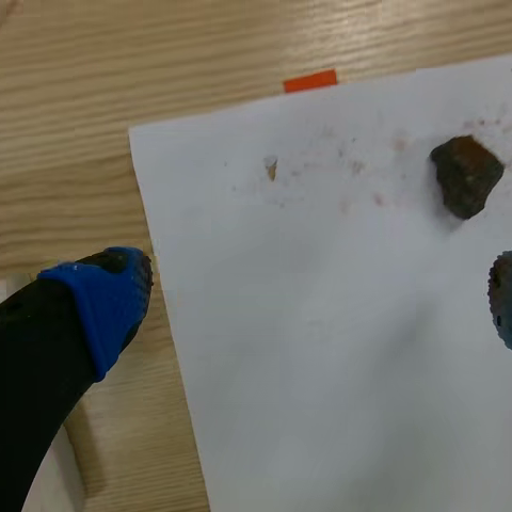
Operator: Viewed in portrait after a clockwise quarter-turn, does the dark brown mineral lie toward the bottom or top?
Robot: bottom
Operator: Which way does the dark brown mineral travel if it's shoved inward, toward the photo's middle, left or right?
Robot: left
